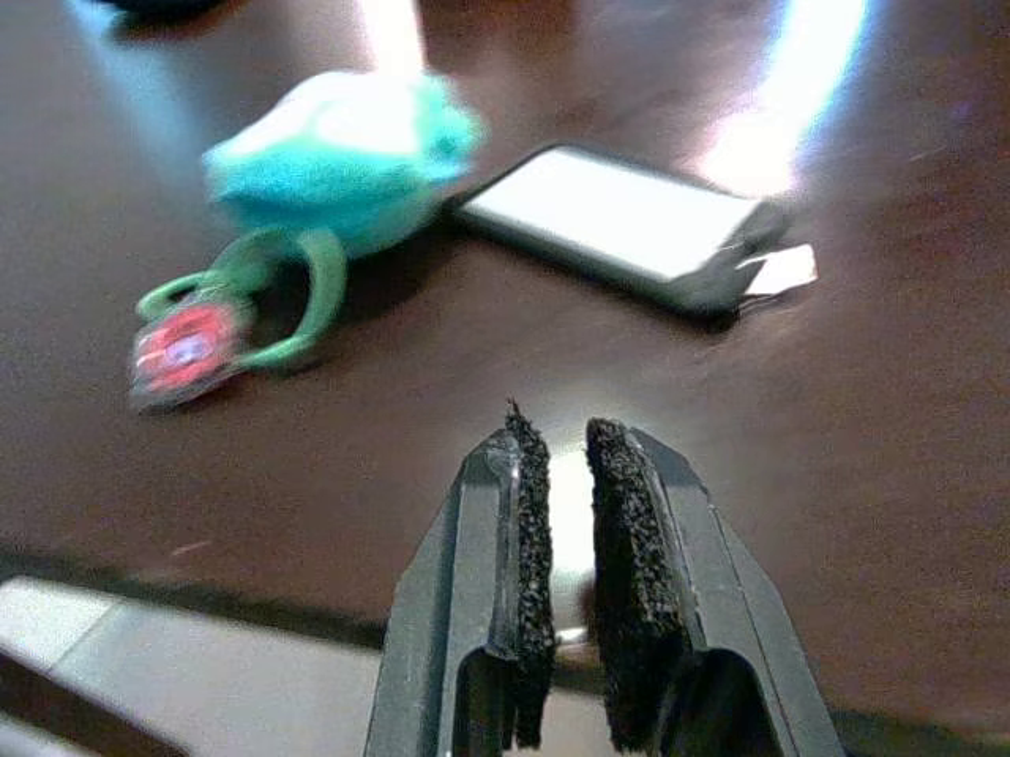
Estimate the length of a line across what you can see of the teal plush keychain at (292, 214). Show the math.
Actual size ≈ 12.9 cm
Opposite edges: (133, 396), (414, 77)
Size in the image = sqrt((414 - 133)^2 + (396 - 77)^2) = 425 px
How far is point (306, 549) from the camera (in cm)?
13.0
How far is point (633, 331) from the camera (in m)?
0.17
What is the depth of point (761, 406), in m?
0.14
